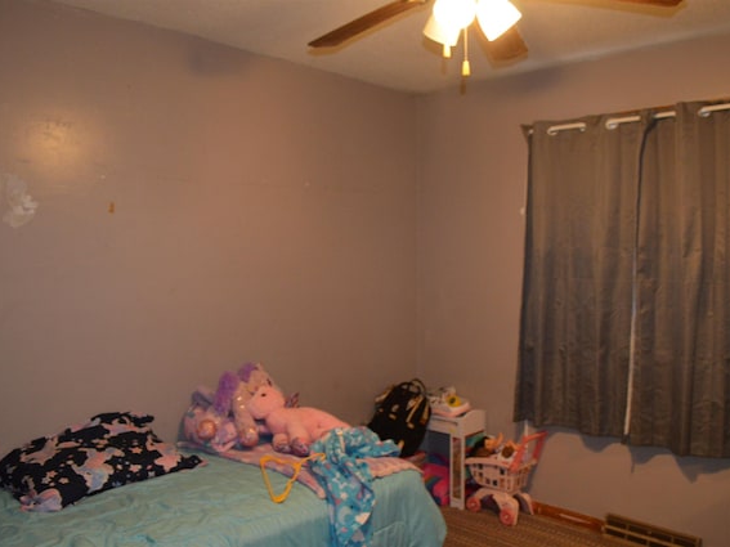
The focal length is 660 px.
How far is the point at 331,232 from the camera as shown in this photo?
4054 millimetres

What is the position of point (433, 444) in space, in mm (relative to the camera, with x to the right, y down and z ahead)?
(463, 1161, 4478)

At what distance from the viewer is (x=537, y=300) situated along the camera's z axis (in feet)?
12.7

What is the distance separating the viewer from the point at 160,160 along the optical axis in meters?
3.22

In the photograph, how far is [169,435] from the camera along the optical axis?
10.8 ft

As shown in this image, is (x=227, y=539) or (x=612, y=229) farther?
(x=612, y=229)

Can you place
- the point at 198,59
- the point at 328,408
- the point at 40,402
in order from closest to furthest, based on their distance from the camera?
the point at 40,402 → the point at 198,59 → the point at 328,408

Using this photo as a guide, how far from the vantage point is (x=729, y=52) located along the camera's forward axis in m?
3.27

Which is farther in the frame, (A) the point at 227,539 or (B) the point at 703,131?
(B) the point at 703,131

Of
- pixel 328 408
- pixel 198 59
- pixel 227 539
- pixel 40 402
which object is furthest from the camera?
pixel 328 408

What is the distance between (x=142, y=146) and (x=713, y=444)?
3130mm

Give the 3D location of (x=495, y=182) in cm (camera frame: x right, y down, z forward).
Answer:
(82, -58, 418)

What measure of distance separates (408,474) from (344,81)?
2405 mm

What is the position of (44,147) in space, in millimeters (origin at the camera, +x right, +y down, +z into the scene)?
(-1383, -545, 2844)

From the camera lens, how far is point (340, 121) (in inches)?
161

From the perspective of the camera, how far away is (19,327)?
2.78m

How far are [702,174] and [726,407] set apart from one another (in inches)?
45.0

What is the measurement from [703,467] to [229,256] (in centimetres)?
267

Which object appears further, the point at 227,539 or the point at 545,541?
the point at 545,541

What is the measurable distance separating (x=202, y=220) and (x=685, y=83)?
8.47ft

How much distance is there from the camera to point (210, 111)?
3.42 m

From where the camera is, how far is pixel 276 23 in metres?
3.16

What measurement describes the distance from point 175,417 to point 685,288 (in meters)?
2.63
